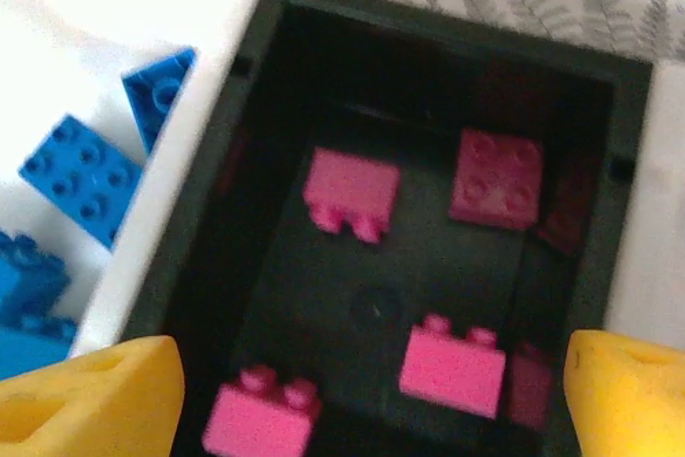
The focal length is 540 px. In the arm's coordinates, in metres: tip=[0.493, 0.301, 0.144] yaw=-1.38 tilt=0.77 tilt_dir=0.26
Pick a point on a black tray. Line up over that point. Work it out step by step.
Black tray: pixel (378, 282)
Going straight down, the gripper lands at: (392, 351)
Error right in the picture ~ -0.005 m
Error up in the picture ~ 0.026 m
Picture right, in the arm's axes = (cos(yaw), sin(yaw)) = (cos(-1.38), sin(-1.38)) = (0.190, -0.982)
Picture up, in the arm's axes = (-sin(yaw), cos(yaw)) = (0.982, 0.190)
Move = error right * picture right + error up * picture up = -0.005 * (0.190, -0.982) + 0.026 * (0.982, 0.190) = (0.025, 0.010) m
Goal = tip + move = (0.493, 0.301) + (0.025, 0.010) = (0.518, 0.311) m
Length of the move = sqrt(0.025**2 + 0.010**2) = 0.027 m
Lined up to begin with (within 0.02 m)? 0.027 >= 0.02, so no
